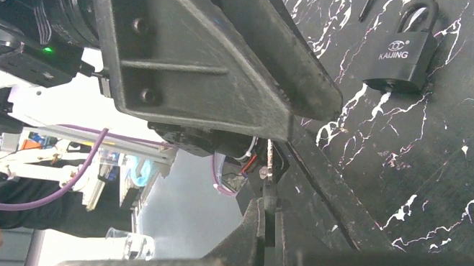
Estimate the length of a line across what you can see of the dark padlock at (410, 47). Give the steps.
Real size ≈ 4.3 cm
Edges: (389, 37), (430, 57)
Size in the image = √((430 − 389)² + (57 − 37)²) = 46 px
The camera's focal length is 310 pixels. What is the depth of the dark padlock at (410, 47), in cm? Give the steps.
Distance = focal length × real size ÷ size in the image = 310 × 4.3 ÷ 46 = 29.0 cm
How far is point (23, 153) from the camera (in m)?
1.10
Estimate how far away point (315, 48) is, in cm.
41.8
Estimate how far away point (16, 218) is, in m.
1.22
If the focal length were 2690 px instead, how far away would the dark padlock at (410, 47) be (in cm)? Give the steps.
Distance = focal length × real size ÷ size in the image = 2690 × 4.3 ÷ 46 = 251.5 cm
